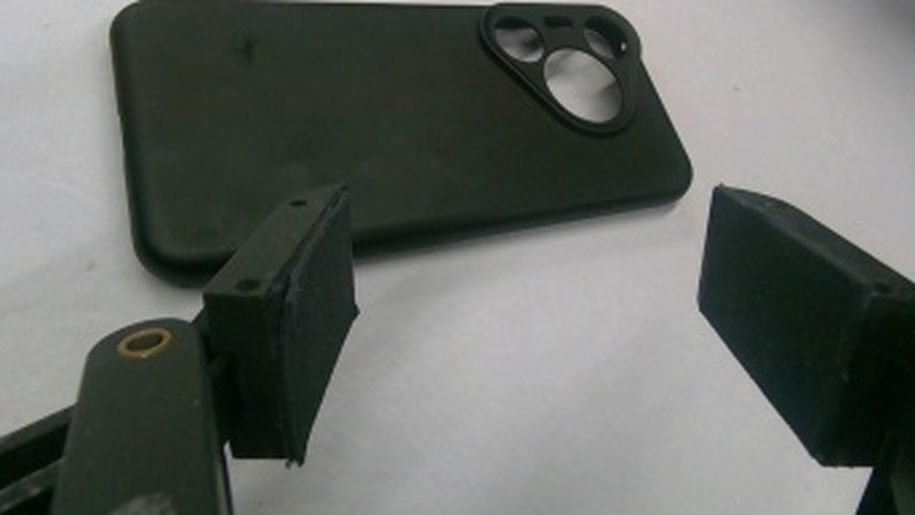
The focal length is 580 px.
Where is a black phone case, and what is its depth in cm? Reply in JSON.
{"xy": [385, 121], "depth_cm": 15.7}
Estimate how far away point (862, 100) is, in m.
0.27
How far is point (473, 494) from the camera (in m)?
0.14
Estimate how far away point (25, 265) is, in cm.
12.3
